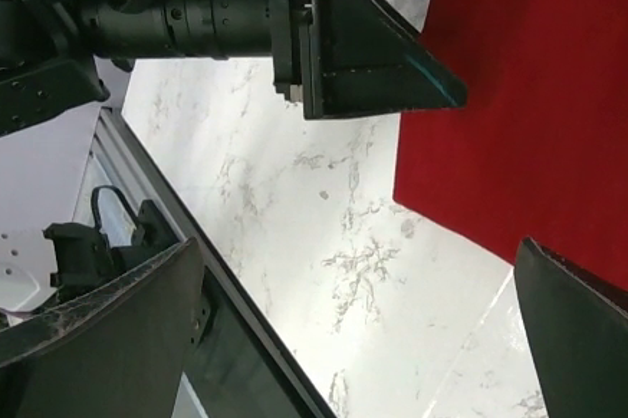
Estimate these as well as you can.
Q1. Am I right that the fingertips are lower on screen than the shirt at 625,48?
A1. Yes

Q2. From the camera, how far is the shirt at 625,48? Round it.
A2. Approx. 27 cm

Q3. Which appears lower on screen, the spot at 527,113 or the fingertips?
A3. The fingertips

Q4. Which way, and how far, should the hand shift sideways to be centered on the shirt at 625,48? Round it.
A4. 13 cm to the right

